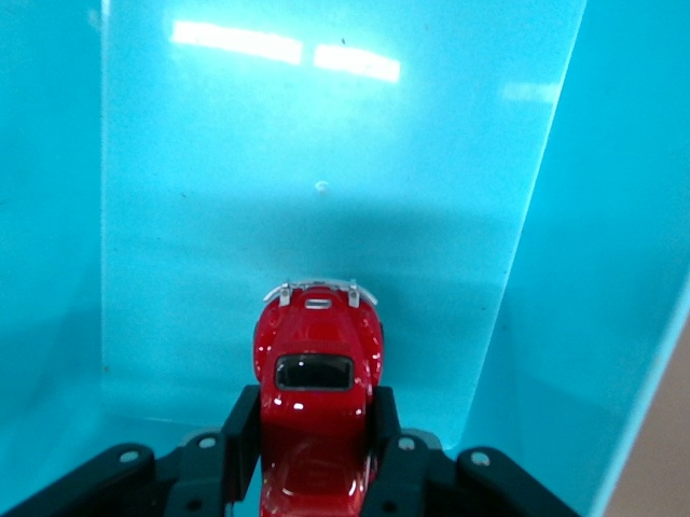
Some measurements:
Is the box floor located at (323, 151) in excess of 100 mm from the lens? yep
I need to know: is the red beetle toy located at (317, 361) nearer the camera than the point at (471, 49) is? yep
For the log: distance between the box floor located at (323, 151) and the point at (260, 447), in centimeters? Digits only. 13.8
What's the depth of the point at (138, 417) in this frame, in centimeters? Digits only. 24.6
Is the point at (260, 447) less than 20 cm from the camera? yep
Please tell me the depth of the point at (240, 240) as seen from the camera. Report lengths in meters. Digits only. 0.221
